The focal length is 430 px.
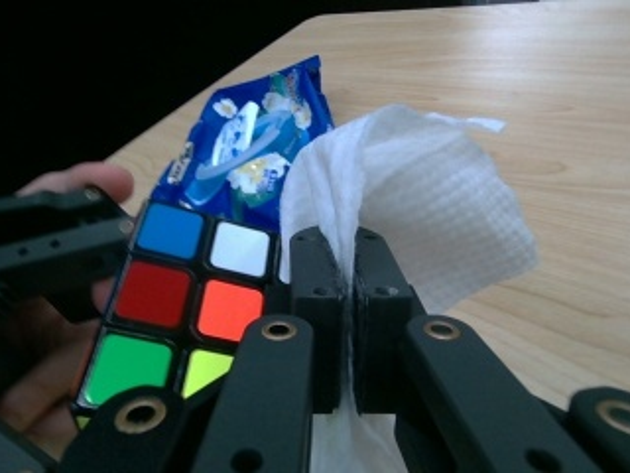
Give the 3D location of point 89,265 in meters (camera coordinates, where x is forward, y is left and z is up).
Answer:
(0.143, 0.078, -0.010)

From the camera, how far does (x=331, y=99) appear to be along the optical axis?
0.41 m

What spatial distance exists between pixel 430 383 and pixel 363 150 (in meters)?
0.07

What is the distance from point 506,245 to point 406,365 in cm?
7.3

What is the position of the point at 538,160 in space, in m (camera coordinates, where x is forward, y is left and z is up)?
(0.270, -0.138, 0.047)

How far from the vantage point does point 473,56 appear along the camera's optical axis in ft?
1.28

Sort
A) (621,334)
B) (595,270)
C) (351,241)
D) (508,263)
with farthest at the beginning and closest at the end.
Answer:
(595,270) > (621,334) > (508,263) > (351,241)

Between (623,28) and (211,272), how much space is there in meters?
0.40

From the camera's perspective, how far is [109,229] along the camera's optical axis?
14.3 centimetres

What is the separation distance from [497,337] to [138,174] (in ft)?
1.18

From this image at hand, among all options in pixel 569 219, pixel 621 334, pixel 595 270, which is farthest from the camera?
pixel 569 219

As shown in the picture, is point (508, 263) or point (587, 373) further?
point (587, 373)

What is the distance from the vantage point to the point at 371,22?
0.53 metres

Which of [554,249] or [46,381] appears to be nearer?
[46,381]

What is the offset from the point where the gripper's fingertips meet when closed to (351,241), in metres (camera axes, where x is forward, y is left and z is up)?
(-0.021, -0.003, 0.008)

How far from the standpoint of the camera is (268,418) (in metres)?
0.05

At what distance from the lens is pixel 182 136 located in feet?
1.49

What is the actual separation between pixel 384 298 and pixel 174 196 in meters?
0.30

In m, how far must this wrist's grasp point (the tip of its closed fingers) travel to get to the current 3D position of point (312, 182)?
0.02

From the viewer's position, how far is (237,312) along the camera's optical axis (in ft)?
0.38

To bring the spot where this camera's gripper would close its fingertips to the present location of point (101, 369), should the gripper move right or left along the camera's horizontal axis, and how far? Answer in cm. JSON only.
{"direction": "left", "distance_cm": 5.1}

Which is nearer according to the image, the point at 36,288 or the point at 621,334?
the point at 36,288

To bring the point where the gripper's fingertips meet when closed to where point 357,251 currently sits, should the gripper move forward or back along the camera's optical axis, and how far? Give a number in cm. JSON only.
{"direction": "back", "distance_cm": 1.9}

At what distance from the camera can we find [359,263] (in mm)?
88

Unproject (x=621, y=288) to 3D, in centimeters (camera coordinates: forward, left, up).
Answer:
(19.5, -13.6, -2.3)

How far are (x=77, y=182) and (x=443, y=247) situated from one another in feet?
0.44

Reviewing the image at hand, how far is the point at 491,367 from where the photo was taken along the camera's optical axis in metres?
0.06
